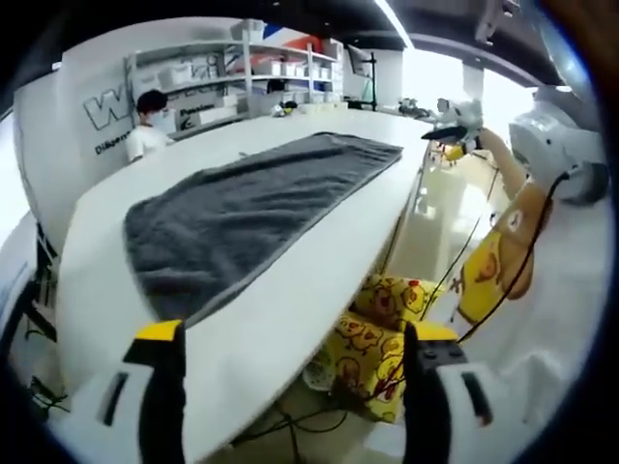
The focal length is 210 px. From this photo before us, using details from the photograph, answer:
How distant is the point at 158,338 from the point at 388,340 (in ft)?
1.34

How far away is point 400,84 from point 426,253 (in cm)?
547.4

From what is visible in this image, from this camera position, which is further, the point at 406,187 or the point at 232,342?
the point at 406,187

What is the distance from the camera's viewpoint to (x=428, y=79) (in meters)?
3.55

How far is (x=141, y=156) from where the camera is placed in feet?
3.07

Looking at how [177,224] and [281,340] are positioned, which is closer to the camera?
[281,340]

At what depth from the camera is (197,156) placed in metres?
0.60

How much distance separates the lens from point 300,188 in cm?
33.5

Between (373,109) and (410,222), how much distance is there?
1507 millimetres

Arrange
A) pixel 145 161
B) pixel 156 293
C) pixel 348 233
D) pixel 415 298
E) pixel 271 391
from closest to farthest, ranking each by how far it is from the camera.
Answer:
pixel 271 391 < pixel 156 293 < pixel 348 233 < pixel 415 298 < pixel 145 161

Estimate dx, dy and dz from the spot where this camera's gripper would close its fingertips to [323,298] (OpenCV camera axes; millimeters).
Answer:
(19, 10, 59)

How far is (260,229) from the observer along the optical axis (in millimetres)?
254

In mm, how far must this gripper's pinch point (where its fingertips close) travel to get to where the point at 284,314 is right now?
53

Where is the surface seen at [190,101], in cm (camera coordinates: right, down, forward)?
(-182.9, -207.9, 234.0)

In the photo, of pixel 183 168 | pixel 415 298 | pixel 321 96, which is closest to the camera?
pixel 415 298

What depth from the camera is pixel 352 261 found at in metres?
0.22

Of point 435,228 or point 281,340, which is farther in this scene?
point 435,228

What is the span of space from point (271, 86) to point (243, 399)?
4.05 metres

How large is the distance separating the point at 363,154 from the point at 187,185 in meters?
0.42

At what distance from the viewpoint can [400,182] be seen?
377 millimetres

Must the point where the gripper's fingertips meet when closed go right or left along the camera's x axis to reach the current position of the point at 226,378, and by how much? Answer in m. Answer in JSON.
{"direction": "left", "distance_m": 0.059}

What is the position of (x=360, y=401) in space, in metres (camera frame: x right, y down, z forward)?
(0.115, 0.355, 0.308)

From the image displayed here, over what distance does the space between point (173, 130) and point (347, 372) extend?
2.65 metres

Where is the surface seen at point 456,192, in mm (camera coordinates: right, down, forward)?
(2083, -556, 2197)

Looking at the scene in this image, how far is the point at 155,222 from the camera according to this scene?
273mm

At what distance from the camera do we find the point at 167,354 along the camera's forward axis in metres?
0.06

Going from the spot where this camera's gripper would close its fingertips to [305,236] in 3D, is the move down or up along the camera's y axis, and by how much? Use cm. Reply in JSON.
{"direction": "up", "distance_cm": 4.7}
